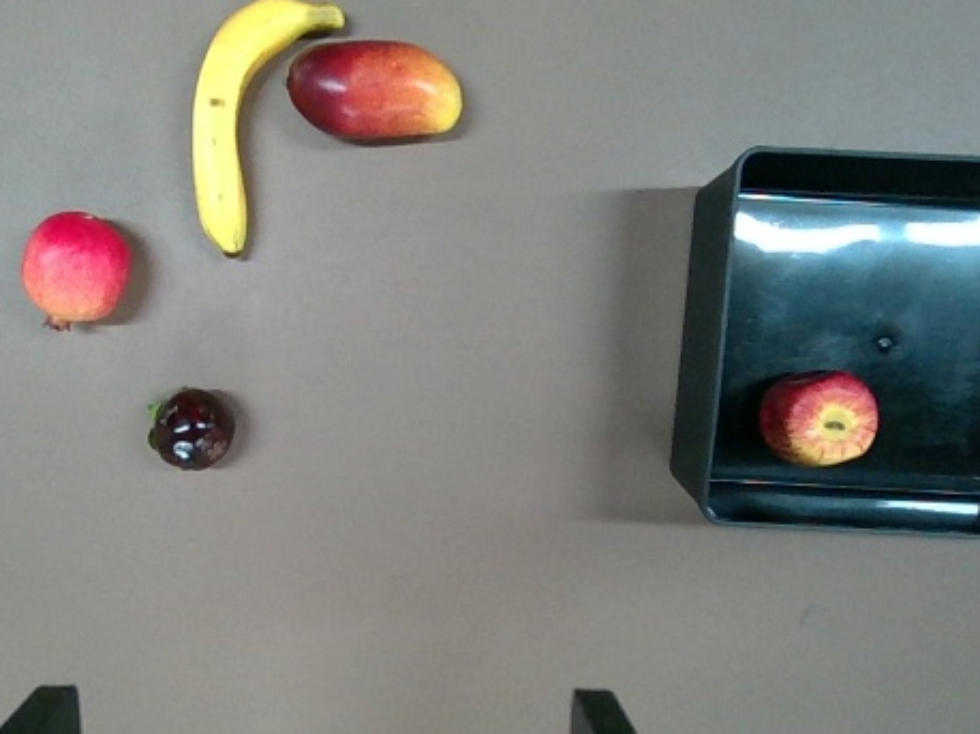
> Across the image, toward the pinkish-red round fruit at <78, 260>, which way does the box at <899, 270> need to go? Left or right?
Left.
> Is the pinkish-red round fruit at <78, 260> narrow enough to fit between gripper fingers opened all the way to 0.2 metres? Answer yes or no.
Yes.
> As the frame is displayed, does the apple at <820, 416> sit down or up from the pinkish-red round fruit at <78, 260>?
Down.
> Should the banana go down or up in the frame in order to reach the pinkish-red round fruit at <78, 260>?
Down.
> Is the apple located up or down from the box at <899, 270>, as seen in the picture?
Down.
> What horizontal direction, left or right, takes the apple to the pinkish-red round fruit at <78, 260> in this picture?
Left.
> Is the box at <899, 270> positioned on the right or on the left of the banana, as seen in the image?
Right.
